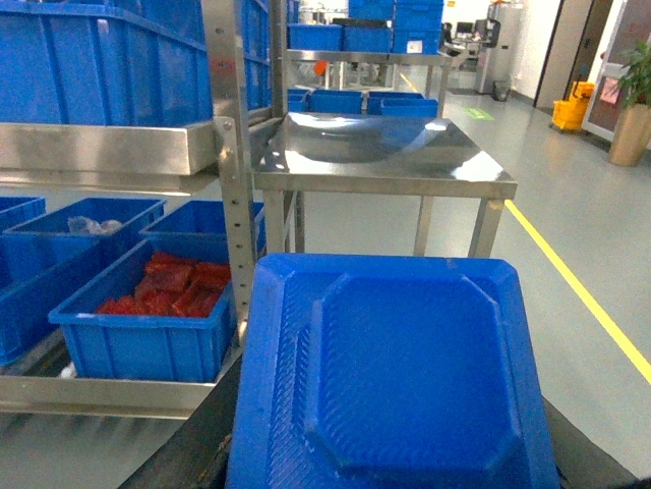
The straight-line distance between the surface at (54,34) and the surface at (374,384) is 703 millimeters.
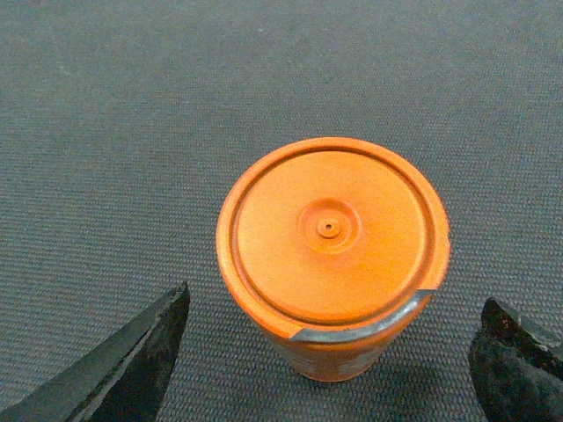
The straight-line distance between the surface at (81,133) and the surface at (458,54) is 237 millimeters.
